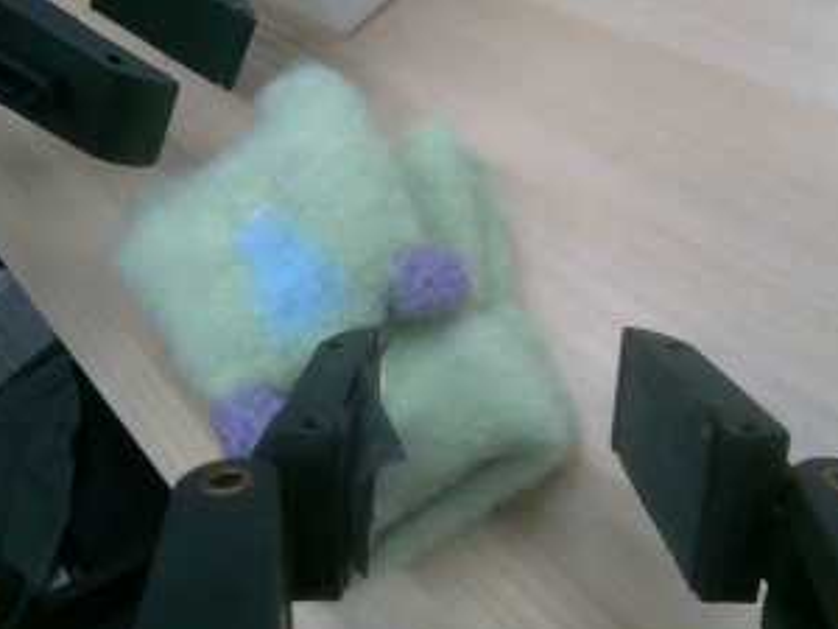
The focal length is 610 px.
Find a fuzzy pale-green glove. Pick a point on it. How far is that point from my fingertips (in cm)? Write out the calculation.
Where the fingertips would meet: pixel (491, 368), depth ≈ 11.2 cm
Fuzzy pale-green glove: pixel (361, 294), depth ≈ 12.6 cm
Ahead = object depth - fingertip depth = 12.6 - 11.2 = 1.4 cm
Right of the fingertips ≈ -2.6 cm
Down from the fingertips ≈ -1.4 cm
Distance = √(ahead² + right² + down²) = √(1.4² + (-2.6)² + (-1.4)²) = 3.3 cm
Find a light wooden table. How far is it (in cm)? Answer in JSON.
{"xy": [805, 166], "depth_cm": 15.4}
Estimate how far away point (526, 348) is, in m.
0.141
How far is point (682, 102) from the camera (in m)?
0.173
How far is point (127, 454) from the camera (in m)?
0.255
